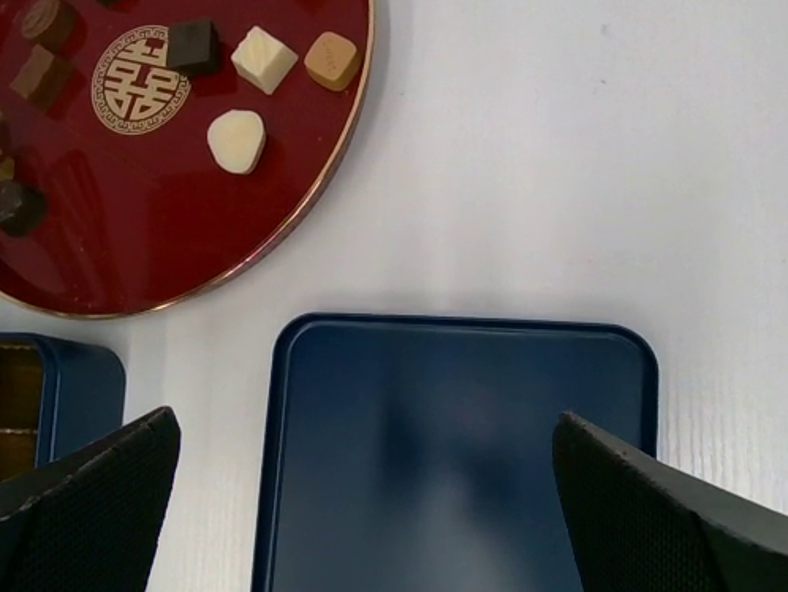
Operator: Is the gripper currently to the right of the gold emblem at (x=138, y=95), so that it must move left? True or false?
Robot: true
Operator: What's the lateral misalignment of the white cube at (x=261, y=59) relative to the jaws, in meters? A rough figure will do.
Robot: 0.06 meters to the left
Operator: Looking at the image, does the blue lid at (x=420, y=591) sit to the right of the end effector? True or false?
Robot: true
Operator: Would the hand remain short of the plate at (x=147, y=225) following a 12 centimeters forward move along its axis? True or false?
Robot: true
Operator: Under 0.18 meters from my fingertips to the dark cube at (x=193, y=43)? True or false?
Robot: false
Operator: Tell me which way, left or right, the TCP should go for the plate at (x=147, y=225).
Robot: left
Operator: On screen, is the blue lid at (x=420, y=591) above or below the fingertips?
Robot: below
